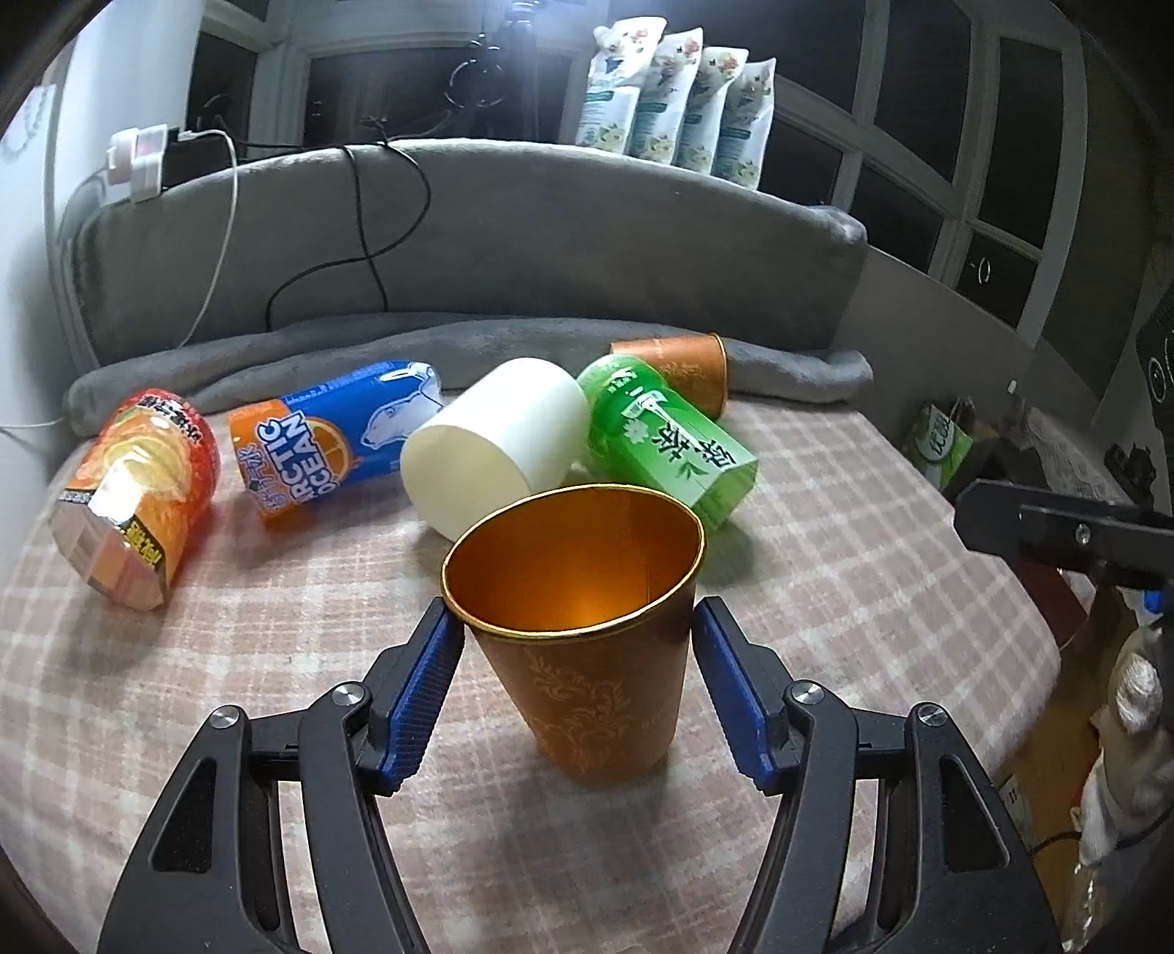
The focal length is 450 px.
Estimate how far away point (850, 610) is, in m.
0.220
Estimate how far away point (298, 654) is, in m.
0.161
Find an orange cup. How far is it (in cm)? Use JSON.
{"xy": [595, 646], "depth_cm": 9.2}
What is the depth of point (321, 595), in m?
0.187
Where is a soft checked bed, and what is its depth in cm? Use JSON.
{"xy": [844, 558], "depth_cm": 25.5}
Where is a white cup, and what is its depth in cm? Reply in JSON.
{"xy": [507, 441], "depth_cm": 18.6}
